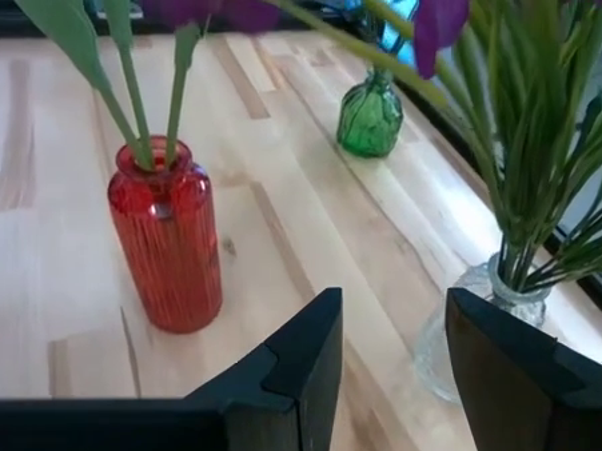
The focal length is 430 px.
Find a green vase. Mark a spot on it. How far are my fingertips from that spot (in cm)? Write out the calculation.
Where the fingertips would meet: pixel (405, 310), depth ≈ 10.9 cm
Green vase: pixel (370, 112), depth ≈ 43.2 cm
Forward = object depth - fingertip depth = 43.2 - 10.9 = 32.3 cm
Right of the fingertips ≈ -0.3 cm
Down from the fingertips ≈ -14.2 cm
Distance = √(forward² + right² + down²) = √(32.3² + (-0.3)² + (-14.2)²) = 35.3 cm
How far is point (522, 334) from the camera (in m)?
0.08
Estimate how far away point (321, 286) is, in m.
0.34
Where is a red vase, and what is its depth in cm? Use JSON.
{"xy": [162, 206], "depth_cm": 22.3}
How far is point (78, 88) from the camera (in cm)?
44.7
